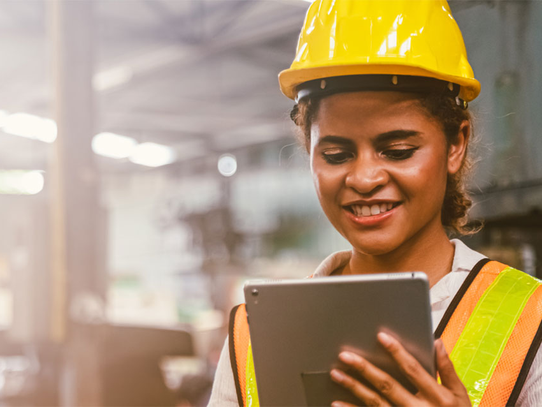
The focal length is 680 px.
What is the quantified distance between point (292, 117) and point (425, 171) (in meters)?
0.37

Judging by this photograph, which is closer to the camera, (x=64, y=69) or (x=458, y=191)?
(x=458, y=191)

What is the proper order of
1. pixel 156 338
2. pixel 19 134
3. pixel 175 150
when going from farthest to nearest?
1. pixel 175 150
2. pixel 19 134
3. pixel 156 338

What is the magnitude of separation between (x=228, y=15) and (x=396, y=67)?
9613 mm

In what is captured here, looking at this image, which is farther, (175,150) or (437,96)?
(175,150)

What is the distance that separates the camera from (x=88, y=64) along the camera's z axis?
7.63 m

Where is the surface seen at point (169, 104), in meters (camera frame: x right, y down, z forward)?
(-2.08, -2.03, 13.78)

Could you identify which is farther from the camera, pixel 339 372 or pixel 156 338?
pixel 156 338

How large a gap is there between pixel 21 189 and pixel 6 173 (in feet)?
1.46

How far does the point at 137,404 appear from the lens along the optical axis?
9082mm

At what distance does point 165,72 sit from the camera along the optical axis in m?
11.9

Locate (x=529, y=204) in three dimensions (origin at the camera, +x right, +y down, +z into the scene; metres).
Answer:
(1.00, 0.00, 2.74)

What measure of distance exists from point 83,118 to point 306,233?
8704 mm

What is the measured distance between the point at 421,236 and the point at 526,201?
1.55 metres

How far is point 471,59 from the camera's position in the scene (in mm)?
2703

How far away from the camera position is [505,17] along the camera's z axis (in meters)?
2.60

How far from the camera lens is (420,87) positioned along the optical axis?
49.6 inches

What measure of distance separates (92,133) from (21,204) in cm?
530

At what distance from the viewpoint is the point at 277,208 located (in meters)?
16.0

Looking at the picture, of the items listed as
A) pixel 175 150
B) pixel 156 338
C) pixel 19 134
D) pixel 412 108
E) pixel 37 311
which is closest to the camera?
pixel 412 108

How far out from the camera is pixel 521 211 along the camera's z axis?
9.04ft

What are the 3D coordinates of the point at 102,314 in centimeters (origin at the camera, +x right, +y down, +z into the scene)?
(-201, 133, 794)

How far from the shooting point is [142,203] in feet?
56.3
